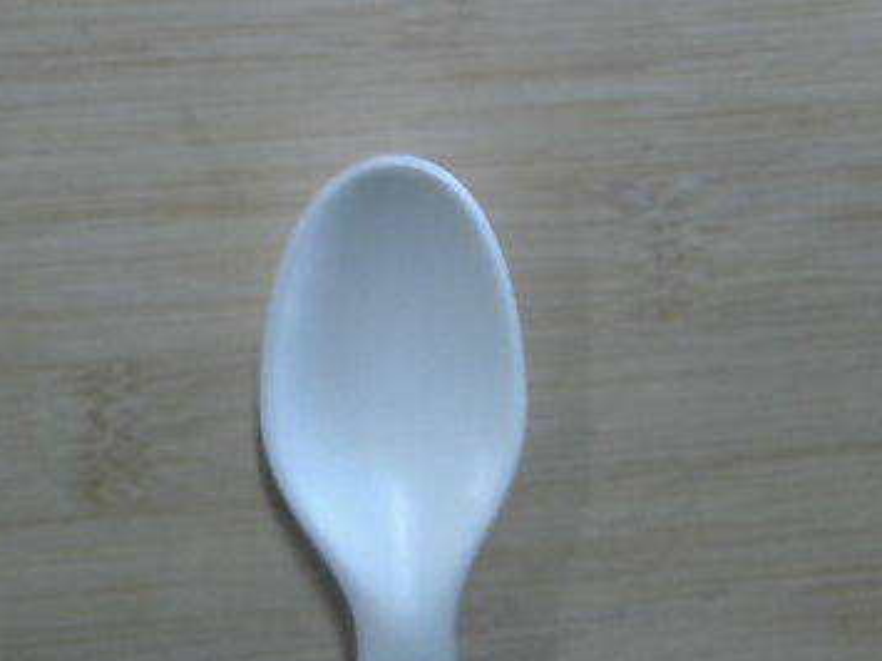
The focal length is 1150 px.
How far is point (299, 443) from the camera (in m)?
0.143
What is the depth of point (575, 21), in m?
0.150
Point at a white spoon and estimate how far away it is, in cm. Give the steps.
Position in the image: (393, 398)
Opposite edges: (269, 463), (515, 463)
Span in pixels = 515 - 269 = 246 px
Physical span: about 3.1 cm
Distance = focal length * physical span / span in pixels = 1150 * 3.1 / 246 = 14.5 cm
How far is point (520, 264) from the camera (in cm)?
15.1
